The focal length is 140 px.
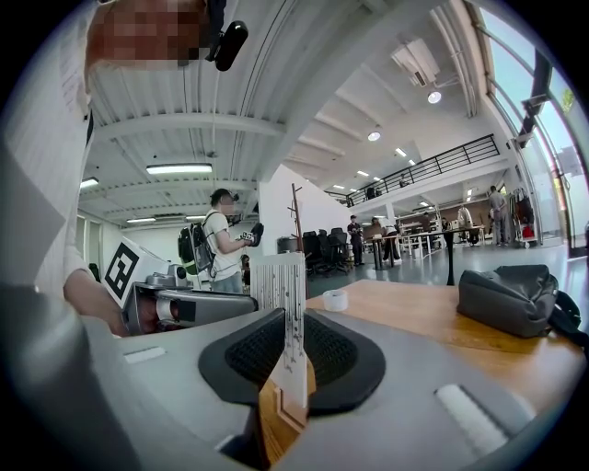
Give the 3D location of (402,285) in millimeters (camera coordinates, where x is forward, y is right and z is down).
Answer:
(631, 592, 254)

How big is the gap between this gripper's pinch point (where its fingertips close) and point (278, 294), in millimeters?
14

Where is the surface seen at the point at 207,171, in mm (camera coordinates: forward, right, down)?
(2114, -1553, -1212)

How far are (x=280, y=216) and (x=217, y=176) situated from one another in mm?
1783

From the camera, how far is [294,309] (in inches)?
4.27

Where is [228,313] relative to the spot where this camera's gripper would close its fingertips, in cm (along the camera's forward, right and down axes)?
(1.4, -5.8, 2.0)

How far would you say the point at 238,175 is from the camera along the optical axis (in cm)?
301.6

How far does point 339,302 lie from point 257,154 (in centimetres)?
276.8

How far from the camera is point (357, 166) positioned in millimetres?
5135

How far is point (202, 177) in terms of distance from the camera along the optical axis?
2.777 metres

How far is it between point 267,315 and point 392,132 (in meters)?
6.569

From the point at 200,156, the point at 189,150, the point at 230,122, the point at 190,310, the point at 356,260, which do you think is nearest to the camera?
the point at 190,310

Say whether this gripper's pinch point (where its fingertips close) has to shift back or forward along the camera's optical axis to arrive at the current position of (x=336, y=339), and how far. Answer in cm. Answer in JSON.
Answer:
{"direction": "back", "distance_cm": 4.2}

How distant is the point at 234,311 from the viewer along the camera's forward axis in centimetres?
12.3

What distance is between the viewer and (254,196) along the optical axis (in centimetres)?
385.7

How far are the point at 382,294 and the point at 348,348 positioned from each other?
70.0 cm

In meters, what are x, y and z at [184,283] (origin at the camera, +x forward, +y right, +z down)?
(0.162, -0.155, 0.063)

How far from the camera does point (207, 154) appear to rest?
5.524ft

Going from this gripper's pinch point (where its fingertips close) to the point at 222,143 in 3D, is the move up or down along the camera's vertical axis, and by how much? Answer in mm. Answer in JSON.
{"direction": "up", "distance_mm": 1653}

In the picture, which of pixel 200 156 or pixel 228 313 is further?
pixel 200 156

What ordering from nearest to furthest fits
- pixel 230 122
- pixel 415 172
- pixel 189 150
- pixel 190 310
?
1. pixel 190 310
2. pixel 230 122
3. pixel 189 150
4. pixel 415 172

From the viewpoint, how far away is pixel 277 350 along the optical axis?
0.292 ft

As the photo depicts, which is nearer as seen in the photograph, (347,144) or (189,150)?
(189,150)

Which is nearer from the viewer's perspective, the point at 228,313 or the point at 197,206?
the point at 228,313

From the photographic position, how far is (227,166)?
2.573 meters

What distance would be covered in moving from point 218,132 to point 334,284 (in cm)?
314.9

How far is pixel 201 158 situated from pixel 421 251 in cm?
566.4
